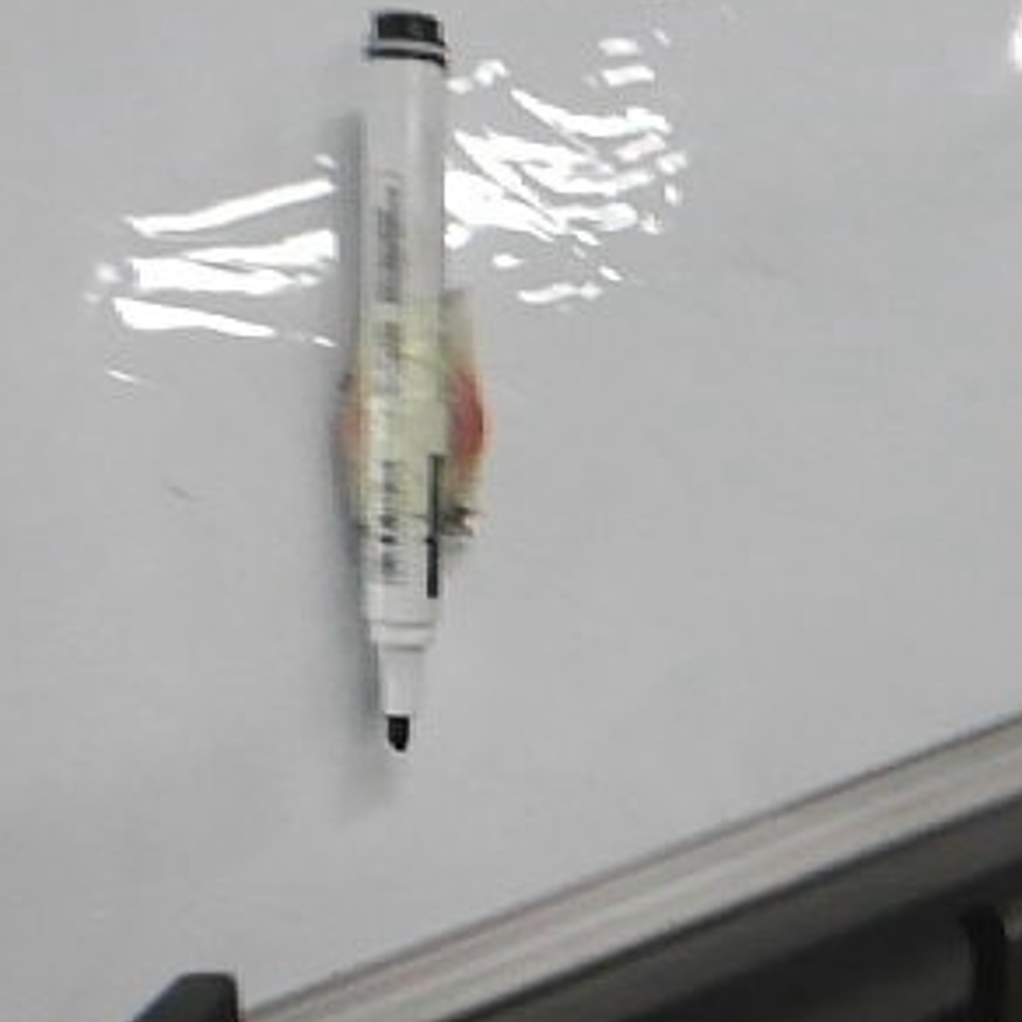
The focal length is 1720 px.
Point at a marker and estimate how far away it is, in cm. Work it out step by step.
Location: (404, 446)
Edge pixels: (402, 12), (402, 747)
Span in the image = 747 - 12 = 735 px
Actual span ≈ 13.9 cm
Depth = focal length · actual span / span in the image = 1720 · 13.9 / 735 = 32.5 cm
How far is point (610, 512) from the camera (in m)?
0.36
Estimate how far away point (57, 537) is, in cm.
32.7
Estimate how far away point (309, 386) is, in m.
0.34
